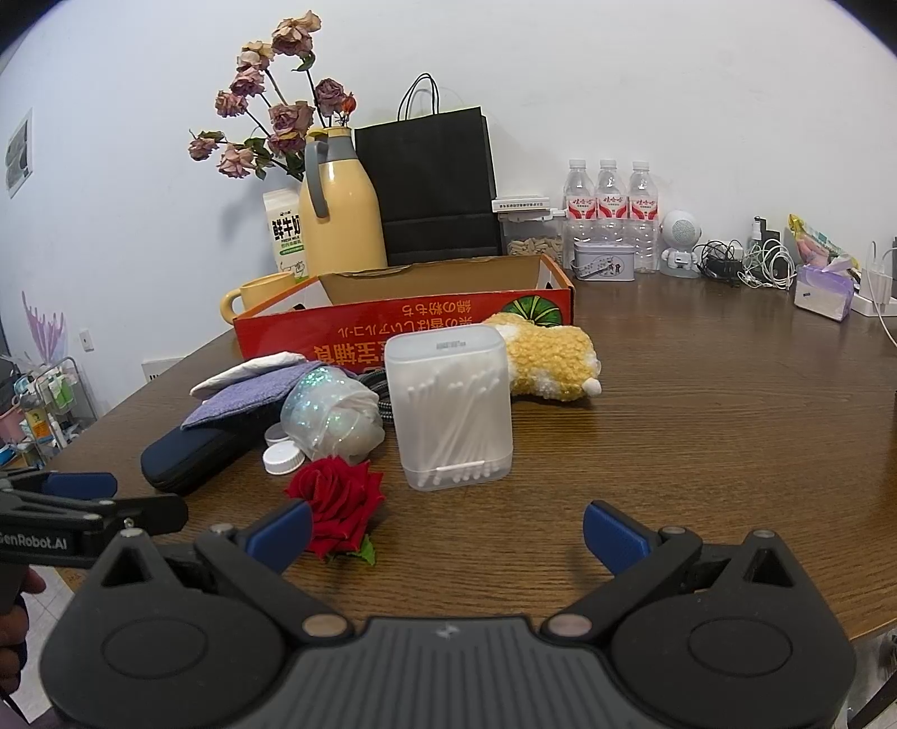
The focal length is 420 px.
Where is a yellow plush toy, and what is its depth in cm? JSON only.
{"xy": [550, 359], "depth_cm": 28.9}
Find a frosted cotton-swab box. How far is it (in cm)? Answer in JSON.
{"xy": [451, 409], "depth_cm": 21.7}
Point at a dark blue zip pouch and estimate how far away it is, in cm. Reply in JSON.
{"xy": [190, 455], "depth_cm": 25.1}
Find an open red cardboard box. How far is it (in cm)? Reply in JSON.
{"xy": [359, 328], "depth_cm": 36.7}
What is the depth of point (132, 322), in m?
1.11
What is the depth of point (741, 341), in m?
0.39
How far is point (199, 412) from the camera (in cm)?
27.5
